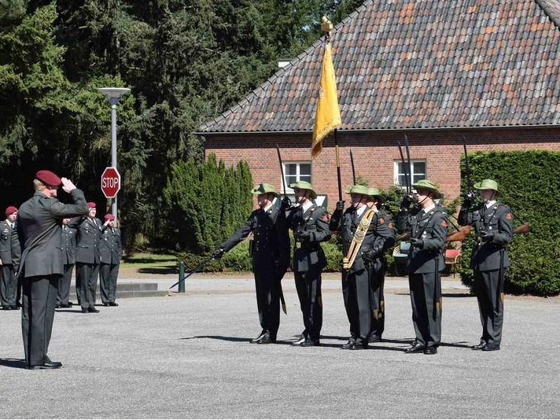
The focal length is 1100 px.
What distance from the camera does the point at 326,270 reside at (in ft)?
101

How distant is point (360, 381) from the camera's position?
9942 millimetres

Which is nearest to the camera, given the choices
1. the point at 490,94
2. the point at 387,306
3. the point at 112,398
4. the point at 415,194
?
the point at 112,398

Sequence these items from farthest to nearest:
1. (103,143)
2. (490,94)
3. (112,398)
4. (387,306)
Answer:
(103,143)
(490,94)
(387,306)
(112,398)

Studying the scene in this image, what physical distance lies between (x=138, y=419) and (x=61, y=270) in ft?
11.1

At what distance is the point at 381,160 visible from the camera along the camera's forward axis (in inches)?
1305

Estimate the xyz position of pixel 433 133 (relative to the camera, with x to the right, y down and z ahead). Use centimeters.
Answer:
(451, -225, 3240)

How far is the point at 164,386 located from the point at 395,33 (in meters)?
26.5

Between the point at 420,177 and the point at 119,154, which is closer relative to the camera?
the point at 420,177

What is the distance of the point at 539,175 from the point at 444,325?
658 centimetres

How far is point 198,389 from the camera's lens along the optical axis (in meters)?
9.34

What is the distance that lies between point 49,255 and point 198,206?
20.3 meters

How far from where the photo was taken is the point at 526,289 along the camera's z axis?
2148cm

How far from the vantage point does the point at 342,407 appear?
27.8 ft

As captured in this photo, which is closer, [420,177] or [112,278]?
[112,278]

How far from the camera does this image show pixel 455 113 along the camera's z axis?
3212cm

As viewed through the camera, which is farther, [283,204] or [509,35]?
[509,35]

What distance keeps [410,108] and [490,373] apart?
22732 mm

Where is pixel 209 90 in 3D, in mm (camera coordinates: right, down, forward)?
(-2749, -4654, 43110)

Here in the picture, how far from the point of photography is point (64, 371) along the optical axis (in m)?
10.5

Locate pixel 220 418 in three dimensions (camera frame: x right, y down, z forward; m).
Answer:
(-0.43, 1.51, 7.97)

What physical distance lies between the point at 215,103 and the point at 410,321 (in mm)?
27964

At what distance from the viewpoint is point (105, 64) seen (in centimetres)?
4087
